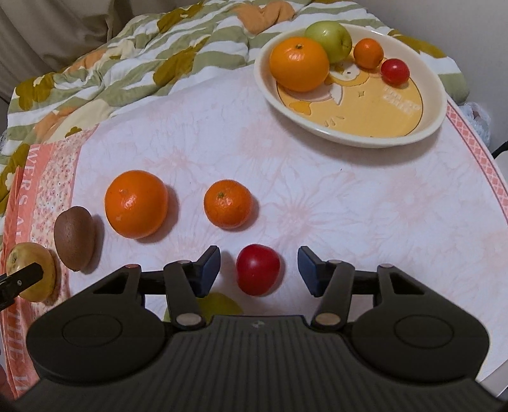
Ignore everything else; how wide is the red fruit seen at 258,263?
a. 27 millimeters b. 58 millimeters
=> a
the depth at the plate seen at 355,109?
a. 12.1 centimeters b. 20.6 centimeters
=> b
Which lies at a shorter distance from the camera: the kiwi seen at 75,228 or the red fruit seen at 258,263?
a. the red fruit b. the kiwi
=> a
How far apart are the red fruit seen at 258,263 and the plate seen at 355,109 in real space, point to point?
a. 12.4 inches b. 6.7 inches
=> b
